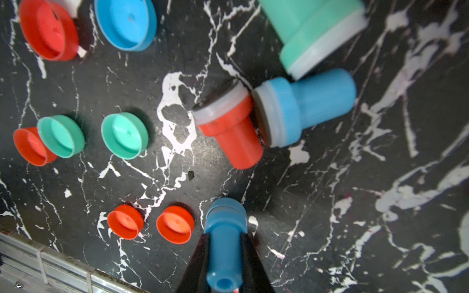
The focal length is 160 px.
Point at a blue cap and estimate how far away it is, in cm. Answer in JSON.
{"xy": [126, 24], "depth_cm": 7.9}
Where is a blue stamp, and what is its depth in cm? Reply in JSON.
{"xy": [225, 215], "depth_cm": 9.0}
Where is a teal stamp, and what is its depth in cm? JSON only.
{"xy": [317, 33], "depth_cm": 4.9}
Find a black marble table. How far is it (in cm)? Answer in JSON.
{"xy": [329, 202], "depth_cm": 9.5}
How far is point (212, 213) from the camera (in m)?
0.095
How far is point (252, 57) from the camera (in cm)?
7.6
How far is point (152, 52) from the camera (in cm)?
8.4
